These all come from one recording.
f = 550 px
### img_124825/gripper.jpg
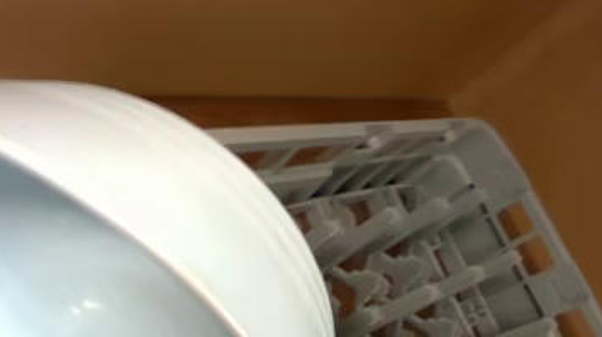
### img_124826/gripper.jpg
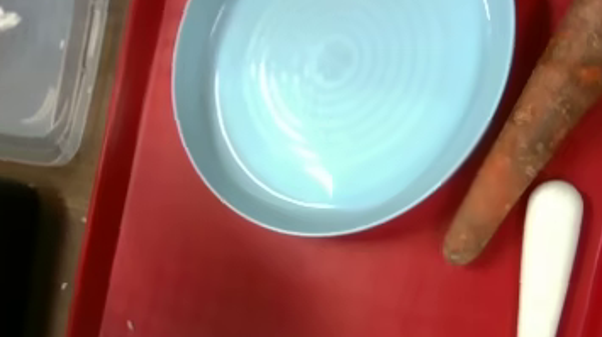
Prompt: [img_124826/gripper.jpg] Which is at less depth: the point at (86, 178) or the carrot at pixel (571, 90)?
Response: The carrot at pixel (571, 90) is nearer the lens.

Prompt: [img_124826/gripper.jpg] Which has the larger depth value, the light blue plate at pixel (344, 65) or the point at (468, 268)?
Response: The light blue plate at pixel (344, 65) is farther.

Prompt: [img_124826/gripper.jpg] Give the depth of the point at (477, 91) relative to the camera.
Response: Depth: 246 mm.

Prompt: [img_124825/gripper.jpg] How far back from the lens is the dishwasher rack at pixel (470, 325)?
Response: The depth is 422 mm.

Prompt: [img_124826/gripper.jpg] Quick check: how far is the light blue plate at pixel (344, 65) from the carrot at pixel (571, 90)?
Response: Around 115 mm.

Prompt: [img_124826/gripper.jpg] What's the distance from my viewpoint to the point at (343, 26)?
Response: 291 mm or so.

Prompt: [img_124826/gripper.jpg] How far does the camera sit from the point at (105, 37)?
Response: It's roughly 383 mm from the lens.

